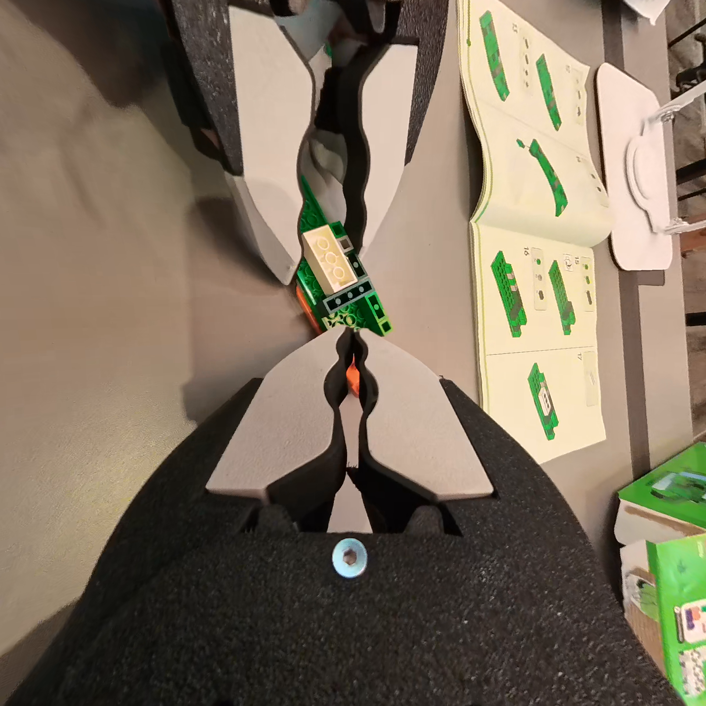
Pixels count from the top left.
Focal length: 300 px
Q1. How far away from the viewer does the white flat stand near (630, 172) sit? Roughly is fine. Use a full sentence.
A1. Seen from the camera, the white flat stand near (630, 172) lies at a depth of 34 centimeters.

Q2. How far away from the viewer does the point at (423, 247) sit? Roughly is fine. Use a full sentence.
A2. Seen from the camera, the point at (423, 247) lies at a depth of 21 centimeters.

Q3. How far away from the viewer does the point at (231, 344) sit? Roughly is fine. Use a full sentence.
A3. Seen from the camera, the point at (231, 344) lies at a depth of 15 centimeters.

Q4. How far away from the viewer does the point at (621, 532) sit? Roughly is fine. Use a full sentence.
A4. Seen from the camera, the point at (621, 532) lies at a depth of 29 centimeters.

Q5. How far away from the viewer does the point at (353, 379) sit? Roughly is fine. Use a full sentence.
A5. Seen from the camera, the point at (353, 379) lies at a depth of 17 centimeters.

